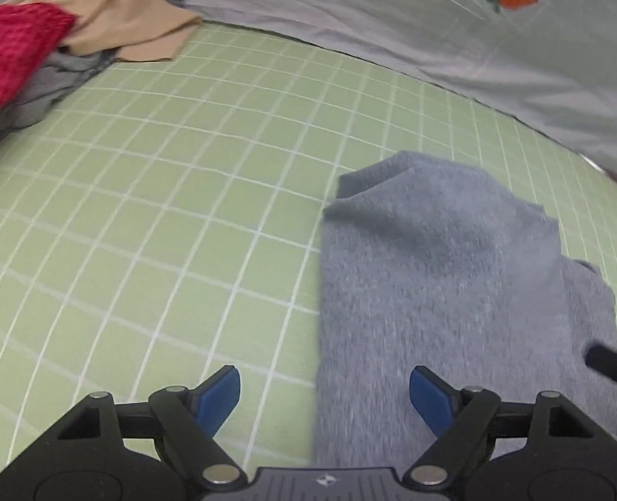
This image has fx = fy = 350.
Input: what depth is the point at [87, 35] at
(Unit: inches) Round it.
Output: roughly 12 in
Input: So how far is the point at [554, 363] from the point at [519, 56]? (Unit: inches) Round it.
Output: roughly 16 in
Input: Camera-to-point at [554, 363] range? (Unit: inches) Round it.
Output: roughly 9 in
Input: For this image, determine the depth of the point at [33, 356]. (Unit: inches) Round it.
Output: roughly 7 in
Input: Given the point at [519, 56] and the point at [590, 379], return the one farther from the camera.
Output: the point at [519, 56]
